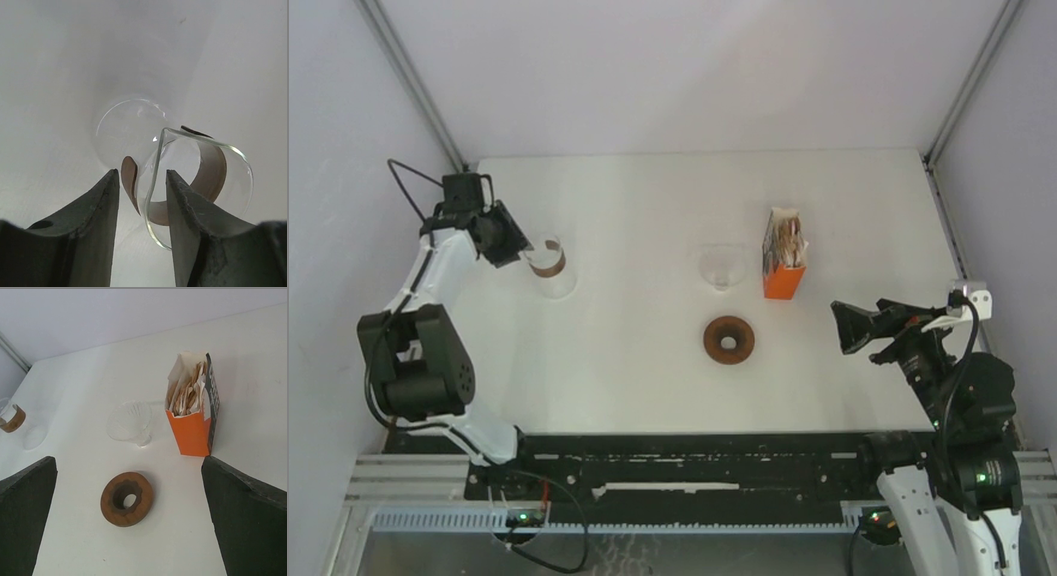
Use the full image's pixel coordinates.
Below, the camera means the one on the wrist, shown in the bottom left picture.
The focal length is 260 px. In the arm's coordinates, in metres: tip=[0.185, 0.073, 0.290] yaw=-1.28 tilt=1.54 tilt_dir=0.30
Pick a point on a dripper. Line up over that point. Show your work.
Dripper: pixel (126, 499)
Spot straight below the gripper: (219, 557)
Offset right in the image ~ -0.147 m
Offset up in the image ~ 0.115 m
Image right, in the arm's axes = (cos(yaw), sin(yaw)) = (cos(-1.28), sin(-1.28)) = (0.287, -0.958)
Image up, in the arm's axes = (-sin(yaw), cos(yaw)) = (0.958, 0.287)
Move = offset right * image right + offset up * image up = -0.147 * (0.287, -0.958) + 0.115 * (0.958, 0.287) = (0.068, 0.174) m
Goal = tip + move = (0.185, 0.073) + (0.068, 0.174) = (0.253, 0.247) m
Length of the move = sqrt(0.068**2 + 0.174**2) = 0.187 m
Lined up before the move (within 0.02 m)? 0.187 >= 0.02, so no
